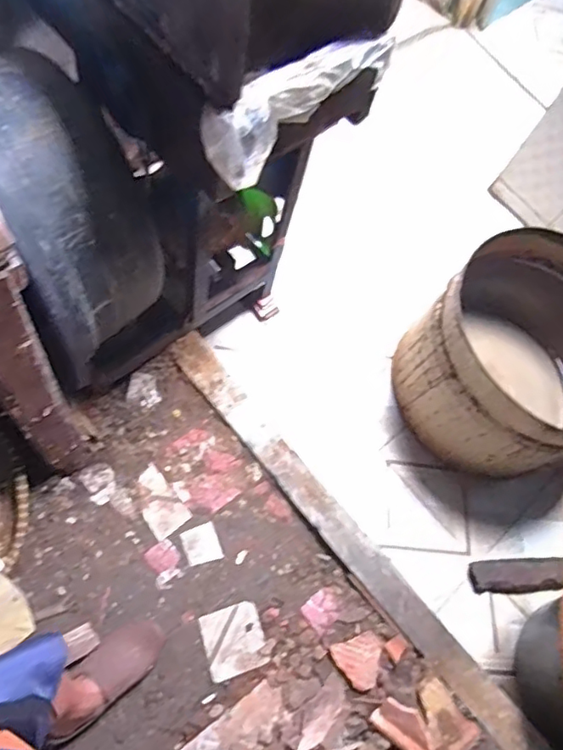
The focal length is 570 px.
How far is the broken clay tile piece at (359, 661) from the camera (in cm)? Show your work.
Edge pixels: (352, 637), (372, 688)
Real size ~ 12.4 cm
Size in pixels = sqrt((372 - 352)**2 + (688 - 637)**2) = 55 px
Depth = focal length * real size / size in pixels = 570 * 12.4 / 55 = 128.5 cm
